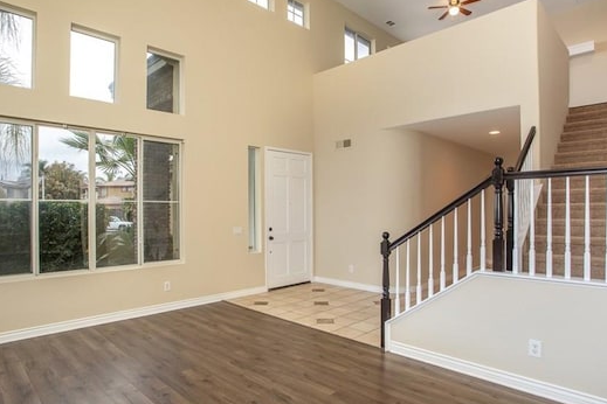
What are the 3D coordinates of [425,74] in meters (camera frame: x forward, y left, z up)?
(5.57, -1.81, 1.91)

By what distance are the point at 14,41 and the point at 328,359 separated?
190 inches

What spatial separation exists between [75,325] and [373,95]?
18.1 feet

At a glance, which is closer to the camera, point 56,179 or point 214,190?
point 56,179

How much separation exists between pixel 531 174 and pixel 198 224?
13.8ft

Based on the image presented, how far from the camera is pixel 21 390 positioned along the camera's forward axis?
2.78 meters

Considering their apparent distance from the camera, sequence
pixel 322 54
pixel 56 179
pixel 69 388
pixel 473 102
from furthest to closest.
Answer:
pixel 322 54 → pixel 473 102 → pixel 56 179 → pixel 69 388

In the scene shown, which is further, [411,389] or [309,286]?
[309,286]

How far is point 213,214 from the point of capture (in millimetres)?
5588

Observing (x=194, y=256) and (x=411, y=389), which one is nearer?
(x=411, y=389)

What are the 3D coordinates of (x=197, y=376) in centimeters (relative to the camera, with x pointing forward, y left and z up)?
(303, 91, -150)

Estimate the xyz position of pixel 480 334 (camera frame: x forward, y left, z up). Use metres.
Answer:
(3.05, -1.47, -1.11)

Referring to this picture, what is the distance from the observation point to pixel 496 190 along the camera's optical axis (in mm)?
3132

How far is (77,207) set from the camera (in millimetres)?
4415

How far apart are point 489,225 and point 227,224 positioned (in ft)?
21.0

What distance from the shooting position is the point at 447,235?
6.99m

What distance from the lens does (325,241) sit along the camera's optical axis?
22.8 feet

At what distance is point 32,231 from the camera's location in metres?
4.04

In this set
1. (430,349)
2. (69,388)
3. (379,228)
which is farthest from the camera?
(379,228)

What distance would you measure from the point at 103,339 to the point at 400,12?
8.52 m

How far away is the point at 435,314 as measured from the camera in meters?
3.32

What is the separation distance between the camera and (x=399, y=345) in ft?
11.7

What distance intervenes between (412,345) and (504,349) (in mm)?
806
